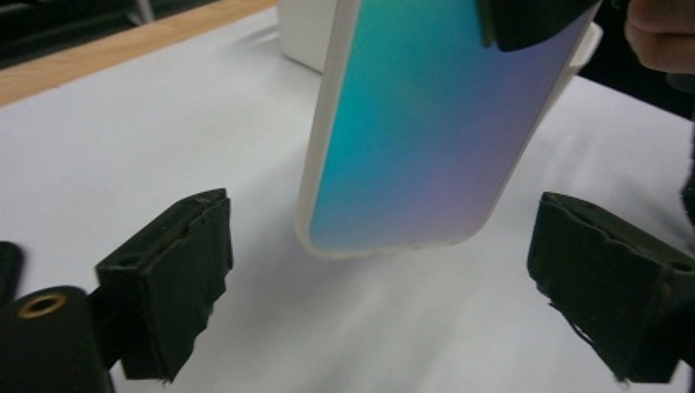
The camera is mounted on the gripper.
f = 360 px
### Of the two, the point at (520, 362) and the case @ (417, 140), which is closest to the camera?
the case @ (417, 140)

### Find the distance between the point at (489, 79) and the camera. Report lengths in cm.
9.5 cm

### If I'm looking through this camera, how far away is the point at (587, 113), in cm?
37.4 cm

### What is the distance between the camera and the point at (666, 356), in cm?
6.7 cm

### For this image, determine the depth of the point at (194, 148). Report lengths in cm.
28.2 cm

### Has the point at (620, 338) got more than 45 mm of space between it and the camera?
yes

